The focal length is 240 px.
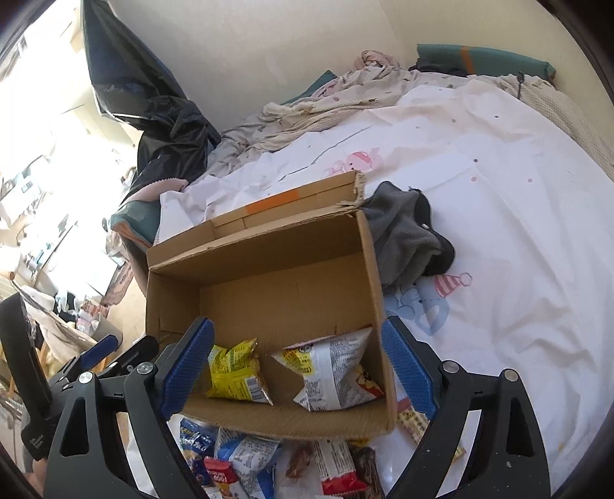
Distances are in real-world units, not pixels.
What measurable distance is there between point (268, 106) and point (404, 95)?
753 mm

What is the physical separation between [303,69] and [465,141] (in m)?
1.349

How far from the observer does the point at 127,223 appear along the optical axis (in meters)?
0.504

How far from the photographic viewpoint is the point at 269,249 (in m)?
0.251

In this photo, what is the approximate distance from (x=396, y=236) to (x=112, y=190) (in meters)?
3.345

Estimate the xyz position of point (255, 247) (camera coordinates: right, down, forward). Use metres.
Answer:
(-0.044, -0.009, 0.243)

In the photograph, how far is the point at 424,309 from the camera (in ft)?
0.831

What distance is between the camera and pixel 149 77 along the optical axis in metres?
0.724

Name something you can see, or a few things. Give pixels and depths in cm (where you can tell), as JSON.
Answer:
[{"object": "green pillow", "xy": [487, 58]}, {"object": "grey cloth", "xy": [411, 238], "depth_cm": 25.8}, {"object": "white pack", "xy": [334, 369], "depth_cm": 19.4}]

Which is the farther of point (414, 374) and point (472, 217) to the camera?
point (472, 217)

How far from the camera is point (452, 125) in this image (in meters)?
0.441

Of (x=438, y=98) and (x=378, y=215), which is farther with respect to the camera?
(x=438, y=98)

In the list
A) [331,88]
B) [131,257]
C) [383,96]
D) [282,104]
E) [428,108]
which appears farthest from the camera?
[282,104]

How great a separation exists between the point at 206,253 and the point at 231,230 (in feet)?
0.629

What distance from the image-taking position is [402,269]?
27.0 cm

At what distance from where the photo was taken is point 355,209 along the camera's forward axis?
189mm

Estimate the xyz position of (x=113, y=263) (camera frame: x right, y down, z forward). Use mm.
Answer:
(-2207, 96, 2209)

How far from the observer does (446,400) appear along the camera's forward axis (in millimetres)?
52
